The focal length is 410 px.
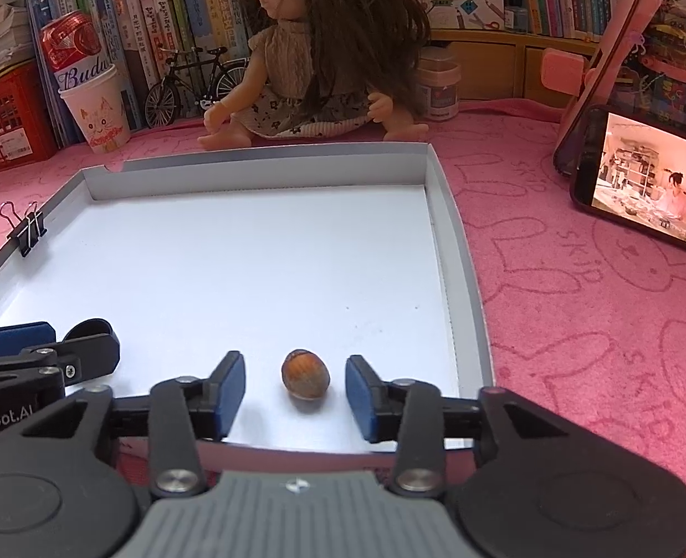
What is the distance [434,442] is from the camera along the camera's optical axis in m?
0.07

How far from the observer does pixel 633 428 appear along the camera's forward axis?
0.15 metres

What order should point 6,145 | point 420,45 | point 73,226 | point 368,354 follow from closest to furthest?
point 368,354 → point 73,226 → point 420,45 → point 6,145

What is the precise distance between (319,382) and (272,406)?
24mm

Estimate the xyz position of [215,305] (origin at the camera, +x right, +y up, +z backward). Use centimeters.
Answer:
(-7.1, -1.5, -22.2)

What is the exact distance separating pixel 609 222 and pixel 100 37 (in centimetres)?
58.4

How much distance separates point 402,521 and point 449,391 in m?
0.13

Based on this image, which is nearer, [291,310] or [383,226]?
[291,310]

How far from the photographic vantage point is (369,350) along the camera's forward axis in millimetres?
194

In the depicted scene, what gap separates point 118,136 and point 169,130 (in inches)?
2.66

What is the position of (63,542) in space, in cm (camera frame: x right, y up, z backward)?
(-3.5, -3.5, -3.6)

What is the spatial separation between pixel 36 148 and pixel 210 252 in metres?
0.44

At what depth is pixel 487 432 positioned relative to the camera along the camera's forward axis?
7.7 centimetres

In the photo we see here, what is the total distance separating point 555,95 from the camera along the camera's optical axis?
15.88 inches

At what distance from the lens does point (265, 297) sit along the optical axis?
22.5 centimetres

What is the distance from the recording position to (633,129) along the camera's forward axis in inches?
9.22

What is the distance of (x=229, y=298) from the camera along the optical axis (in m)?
0.23

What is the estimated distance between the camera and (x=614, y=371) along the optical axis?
17.1cm

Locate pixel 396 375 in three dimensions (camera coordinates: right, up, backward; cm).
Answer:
(2.5, -4.4, -18.3)

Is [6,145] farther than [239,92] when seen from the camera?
Yes

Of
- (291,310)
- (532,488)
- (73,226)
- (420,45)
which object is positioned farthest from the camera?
(420,45)

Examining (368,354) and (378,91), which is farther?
(378,91)

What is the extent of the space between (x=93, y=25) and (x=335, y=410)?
0.54 meters
